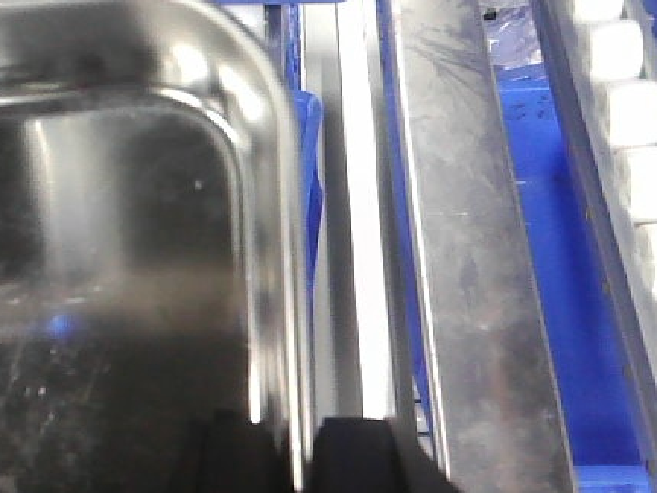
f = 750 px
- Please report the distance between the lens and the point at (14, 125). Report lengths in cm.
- 19 cm
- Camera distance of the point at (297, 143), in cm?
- 18 cm
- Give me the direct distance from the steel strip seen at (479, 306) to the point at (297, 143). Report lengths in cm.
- 10 cm
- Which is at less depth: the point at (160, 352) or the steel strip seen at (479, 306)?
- The point at (160, 352)
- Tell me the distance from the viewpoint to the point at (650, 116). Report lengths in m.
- 0.31 m
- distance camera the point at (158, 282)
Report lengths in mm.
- 182 mm
